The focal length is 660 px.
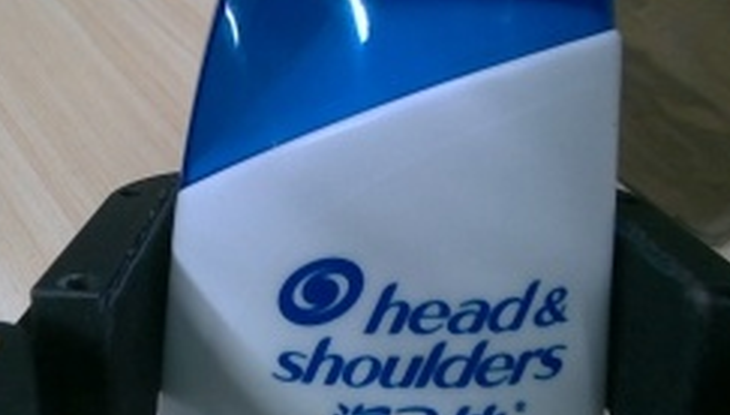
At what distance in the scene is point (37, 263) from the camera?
18.0 centimetres

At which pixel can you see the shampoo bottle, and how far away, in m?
(401,263), 0.076 m

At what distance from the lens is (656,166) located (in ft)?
0.54

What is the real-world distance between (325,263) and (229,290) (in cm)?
1.3

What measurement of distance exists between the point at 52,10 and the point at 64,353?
188 mm

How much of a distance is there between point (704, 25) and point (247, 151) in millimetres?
94

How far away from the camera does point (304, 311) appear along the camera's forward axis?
7.8cm

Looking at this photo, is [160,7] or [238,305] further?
[160,7]

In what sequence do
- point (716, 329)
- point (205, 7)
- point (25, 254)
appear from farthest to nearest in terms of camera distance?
point (205, 7) > point (25, 254) > point (716, 329)

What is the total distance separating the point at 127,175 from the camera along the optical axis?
0.622 ft

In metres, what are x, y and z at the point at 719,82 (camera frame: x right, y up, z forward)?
(0.068, 0.024, 0.132)

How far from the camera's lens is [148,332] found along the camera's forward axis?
0.08 m

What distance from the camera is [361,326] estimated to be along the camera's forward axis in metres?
0.08

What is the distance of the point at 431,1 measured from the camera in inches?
2.88

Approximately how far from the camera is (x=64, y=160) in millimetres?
193

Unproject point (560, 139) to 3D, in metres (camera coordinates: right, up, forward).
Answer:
(0.022, 0.008, 0.076)

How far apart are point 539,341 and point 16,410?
0.184 feet

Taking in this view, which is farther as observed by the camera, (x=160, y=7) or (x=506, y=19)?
(x=160, y=7)
